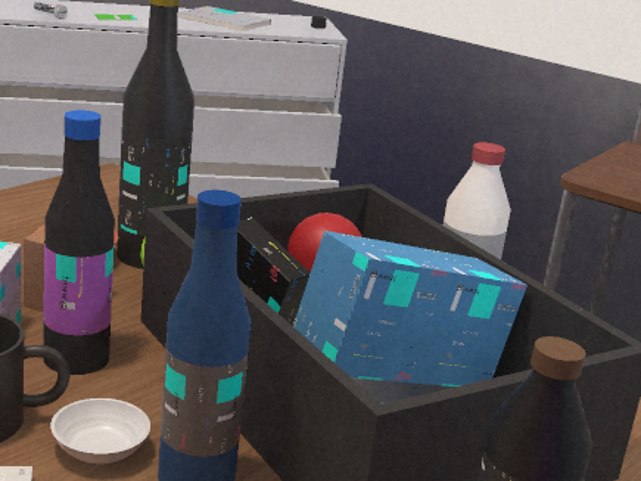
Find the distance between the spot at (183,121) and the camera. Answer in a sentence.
The depth is 1081 mm.
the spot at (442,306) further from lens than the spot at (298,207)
No.
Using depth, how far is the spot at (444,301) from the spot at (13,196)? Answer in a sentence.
That's roughly 651 mm.
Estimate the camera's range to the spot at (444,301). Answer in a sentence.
Its depth is about 860 mm.
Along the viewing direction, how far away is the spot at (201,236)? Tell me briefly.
Roughly 709 mm.
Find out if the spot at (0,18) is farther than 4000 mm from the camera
No.
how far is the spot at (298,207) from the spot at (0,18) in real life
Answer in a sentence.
That's roughly 1295 mm.
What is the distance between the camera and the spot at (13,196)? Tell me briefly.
Depth: 1281 mm.
